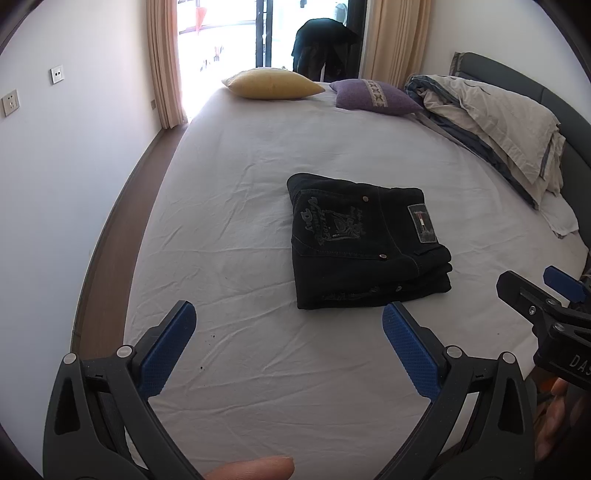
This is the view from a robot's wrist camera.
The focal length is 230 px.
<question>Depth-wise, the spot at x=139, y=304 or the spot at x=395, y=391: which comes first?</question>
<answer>spot at x=395, y=391</answer>
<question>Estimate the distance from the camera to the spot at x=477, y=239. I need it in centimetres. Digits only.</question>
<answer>33.6</answer>
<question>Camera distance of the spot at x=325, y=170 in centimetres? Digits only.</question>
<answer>43.3</answer>
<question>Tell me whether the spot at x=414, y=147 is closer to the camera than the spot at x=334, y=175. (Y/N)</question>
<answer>N</answer>
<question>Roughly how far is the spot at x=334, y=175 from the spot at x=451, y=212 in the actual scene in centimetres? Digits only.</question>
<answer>25.4</answer>
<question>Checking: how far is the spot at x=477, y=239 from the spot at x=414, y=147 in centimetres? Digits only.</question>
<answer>36.7</answer>
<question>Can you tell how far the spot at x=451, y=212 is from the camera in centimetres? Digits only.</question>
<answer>38.4</answer>
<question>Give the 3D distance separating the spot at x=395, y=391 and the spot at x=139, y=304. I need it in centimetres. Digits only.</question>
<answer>30.1</answer>
